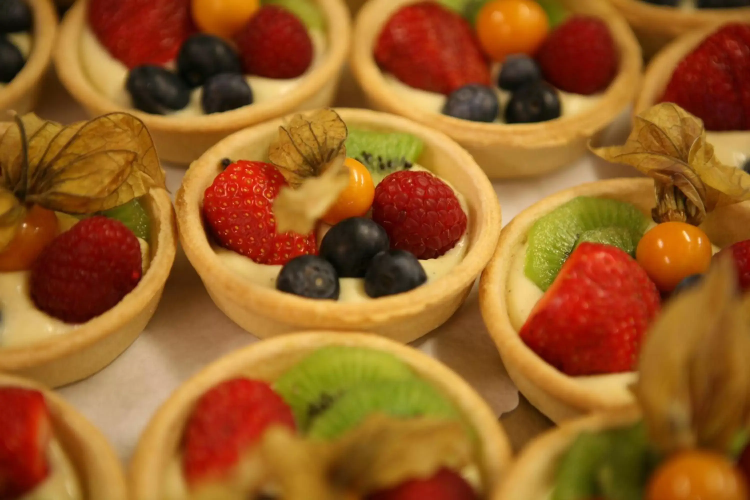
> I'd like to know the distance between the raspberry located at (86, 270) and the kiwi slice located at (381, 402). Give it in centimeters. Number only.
7.9
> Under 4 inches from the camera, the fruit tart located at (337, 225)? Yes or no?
No
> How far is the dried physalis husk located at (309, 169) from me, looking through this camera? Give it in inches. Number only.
11.0
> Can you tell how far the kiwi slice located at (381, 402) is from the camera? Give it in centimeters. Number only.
23.5
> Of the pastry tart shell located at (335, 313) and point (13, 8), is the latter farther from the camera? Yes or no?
Yes
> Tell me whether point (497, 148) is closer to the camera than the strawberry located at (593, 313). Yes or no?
No
